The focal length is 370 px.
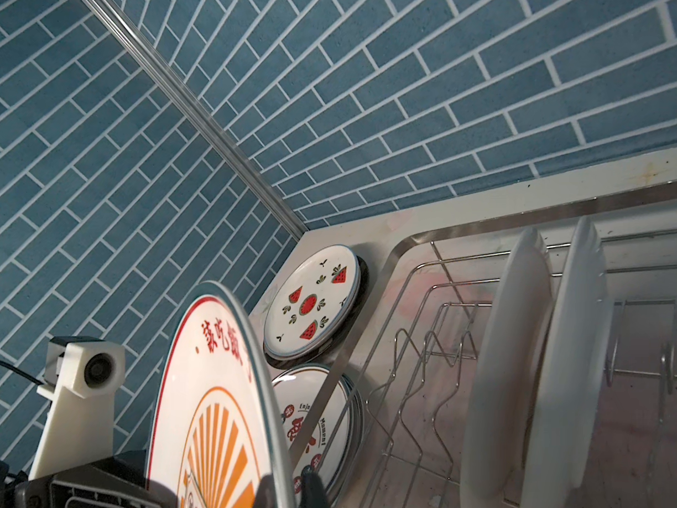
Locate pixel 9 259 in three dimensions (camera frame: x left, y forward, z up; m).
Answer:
(0.591, 0.593, -0.009)

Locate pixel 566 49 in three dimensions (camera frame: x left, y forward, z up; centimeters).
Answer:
(-23.7, 45.4, 20.3)

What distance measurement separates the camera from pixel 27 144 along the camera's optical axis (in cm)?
63.0

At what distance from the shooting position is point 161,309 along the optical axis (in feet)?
2.491

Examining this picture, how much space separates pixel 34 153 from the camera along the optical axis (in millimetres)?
635

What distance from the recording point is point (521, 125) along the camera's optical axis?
0.536 metres

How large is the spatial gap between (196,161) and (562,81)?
0.685m

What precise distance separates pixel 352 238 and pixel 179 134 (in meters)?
0.451

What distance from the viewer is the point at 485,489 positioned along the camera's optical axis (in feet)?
0.663

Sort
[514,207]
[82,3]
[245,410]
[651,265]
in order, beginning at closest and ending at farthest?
1. [245,410]
2. [651,265]
3. [514,207]
4. [82,3]

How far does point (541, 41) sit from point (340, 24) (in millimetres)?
249

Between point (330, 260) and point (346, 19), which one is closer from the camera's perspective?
point (346, 19)

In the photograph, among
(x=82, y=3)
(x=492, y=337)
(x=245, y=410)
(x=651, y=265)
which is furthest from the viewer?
(x=82, y=3)

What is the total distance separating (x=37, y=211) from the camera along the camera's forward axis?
629 mm

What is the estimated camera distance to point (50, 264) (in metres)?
0.634

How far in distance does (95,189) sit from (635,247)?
0.827 m

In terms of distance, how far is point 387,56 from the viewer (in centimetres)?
55.1

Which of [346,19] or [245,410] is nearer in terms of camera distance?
[245,410]

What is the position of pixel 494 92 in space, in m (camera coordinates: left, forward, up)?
(-0.192, 0.520, 0.189)

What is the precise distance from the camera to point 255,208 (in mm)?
935

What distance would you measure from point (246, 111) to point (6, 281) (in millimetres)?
544

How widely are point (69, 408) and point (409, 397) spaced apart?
0.317 m

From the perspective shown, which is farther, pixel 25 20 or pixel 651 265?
pixel 25 20
